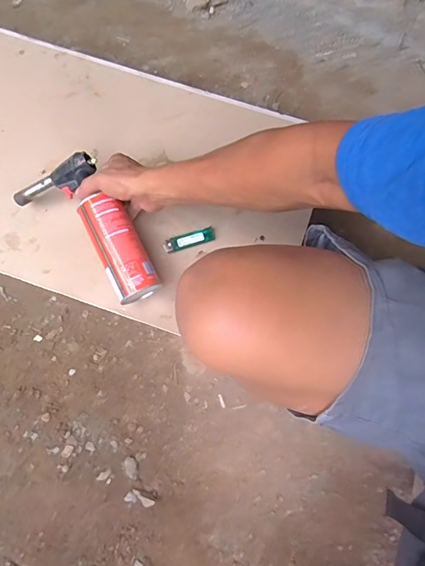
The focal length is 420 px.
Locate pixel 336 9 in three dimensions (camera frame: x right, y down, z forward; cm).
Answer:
(31.2, -69.0, 105.3)

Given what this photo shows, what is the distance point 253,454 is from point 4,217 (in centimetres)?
60.2

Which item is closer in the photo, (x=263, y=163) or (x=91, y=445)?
(x=263, y=163)

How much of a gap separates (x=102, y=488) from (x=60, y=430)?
0.441 feet

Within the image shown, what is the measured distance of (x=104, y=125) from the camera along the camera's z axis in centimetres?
76.0

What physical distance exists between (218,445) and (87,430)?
254mm

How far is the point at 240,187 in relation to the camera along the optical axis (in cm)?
45.3

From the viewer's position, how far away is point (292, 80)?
1.035m

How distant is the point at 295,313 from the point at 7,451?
71.9cm

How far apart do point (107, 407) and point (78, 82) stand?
615mm

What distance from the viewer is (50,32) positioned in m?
1.111

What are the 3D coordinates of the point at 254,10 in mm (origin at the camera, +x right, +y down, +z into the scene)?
(112, -730, 1121)

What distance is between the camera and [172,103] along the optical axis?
766 mm

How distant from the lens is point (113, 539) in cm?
76.9

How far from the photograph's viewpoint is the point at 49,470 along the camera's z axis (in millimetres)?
804

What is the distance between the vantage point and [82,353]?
86.6cm

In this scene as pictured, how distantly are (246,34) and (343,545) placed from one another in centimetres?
117.5

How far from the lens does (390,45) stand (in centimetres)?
104.7

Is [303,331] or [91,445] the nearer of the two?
[303,331]

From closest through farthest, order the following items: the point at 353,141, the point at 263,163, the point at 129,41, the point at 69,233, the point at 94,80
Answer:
1. the point at 353,141
2. the point at 263,163
3. the point at 69,233
4. the point at 94,80
5. the point at 129,41

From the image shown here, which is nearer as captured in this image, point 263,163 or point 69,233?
point 263,163

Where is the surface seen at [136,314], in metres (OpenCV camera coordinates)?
(-0.118, 0.049, 0.661)

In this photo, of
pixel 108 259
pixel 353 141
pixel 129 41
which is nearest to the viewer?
pixel 353 141
